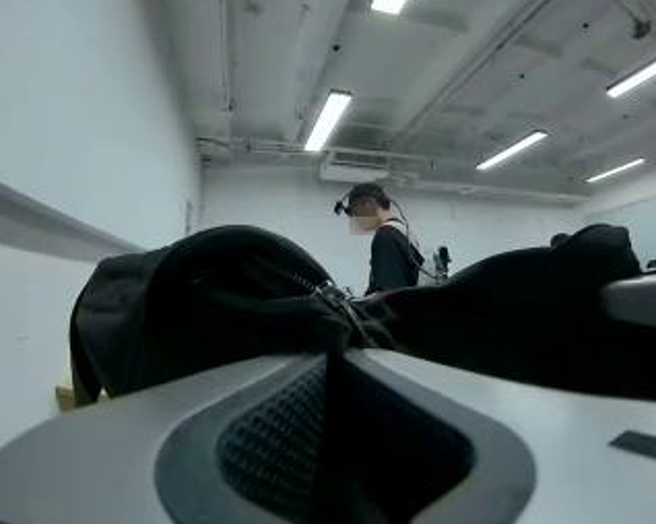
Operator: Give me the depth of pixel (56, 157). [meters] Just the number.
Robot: 0.87
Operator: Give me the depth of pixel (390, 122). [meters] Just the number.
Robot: 3.69
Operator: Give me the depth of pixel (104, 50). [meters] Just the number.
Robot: 1.00
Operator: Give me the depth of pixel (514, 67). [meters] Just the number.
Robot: 2.68
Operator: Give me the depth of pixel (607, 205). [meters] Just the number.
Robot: 4.53
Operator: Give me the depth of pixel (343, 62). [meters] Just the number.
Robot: 2.56
